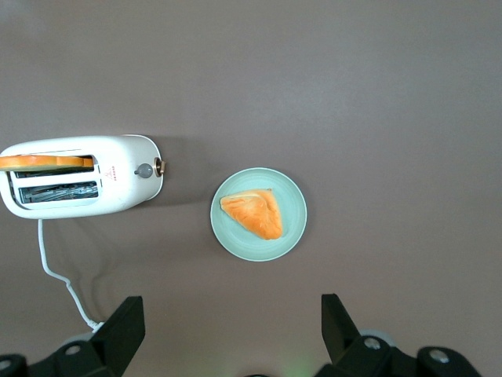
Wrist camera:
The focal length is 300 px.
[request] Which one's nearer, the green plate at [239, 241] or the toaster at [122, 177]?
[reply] The toaster is closer to the camera.
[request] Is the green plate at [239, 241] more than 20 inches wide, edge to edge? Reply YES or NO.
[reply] NO
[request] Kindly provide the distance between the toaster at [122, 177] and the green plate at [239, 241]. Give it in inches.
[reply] approx 11.0 inches
